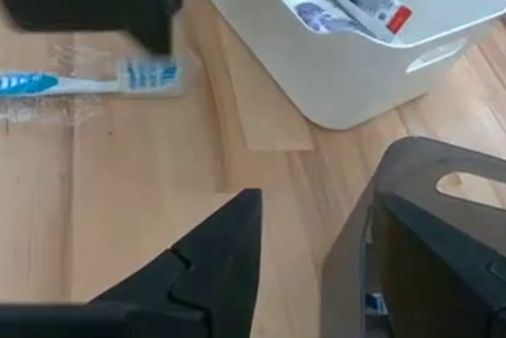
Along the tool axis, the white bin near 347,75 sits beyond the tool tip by 16.1 centimetres.
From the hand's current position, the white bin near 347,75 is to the right.
